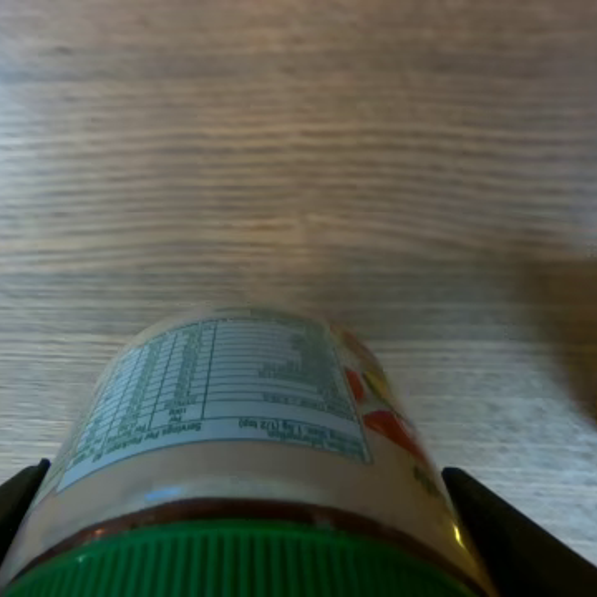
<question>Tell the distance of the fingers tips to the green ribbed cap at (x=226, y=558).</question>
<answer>44 mm in a straight line.</answer>
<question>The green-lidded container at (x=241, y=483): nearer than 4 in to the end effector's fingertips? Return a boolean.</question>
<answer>true</answer>
